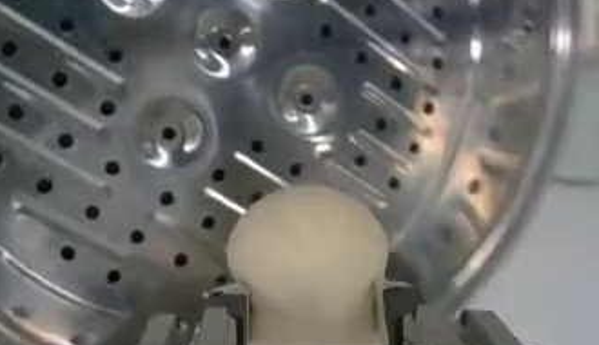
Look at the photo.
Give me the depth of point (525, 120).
around 29.2 cm

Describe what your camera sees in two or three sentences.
A smooth, rounded, cream-coloured object sits between the gripper's jaws at the bottom of the view. Behind it is a shiny round metal surface with many small holes, raised ridges and some round dimples. A plain pale surface shows past the metal's rim on the right.

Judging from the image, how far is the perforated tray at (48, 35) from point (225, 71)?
around 8.3 cm

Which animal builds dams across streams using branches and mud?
The beaver

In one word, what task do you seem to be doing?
Placing

